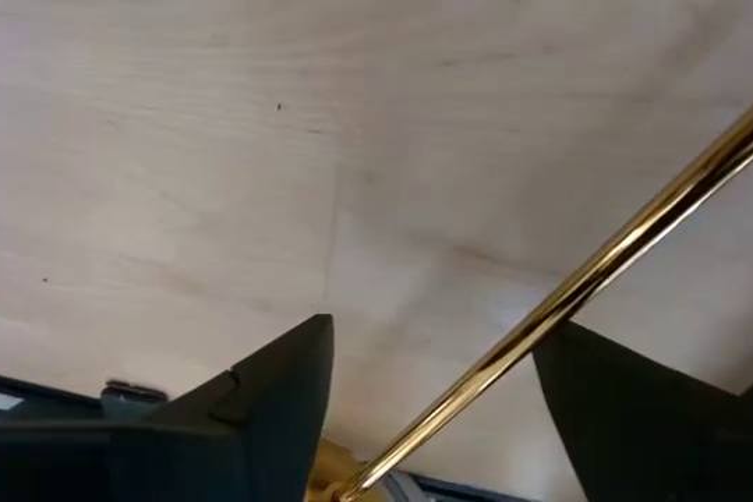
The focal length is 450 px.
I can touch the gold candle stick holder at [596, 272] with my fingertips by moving 1.2 inches right, 0.8 inches up and 0.5 inches back.
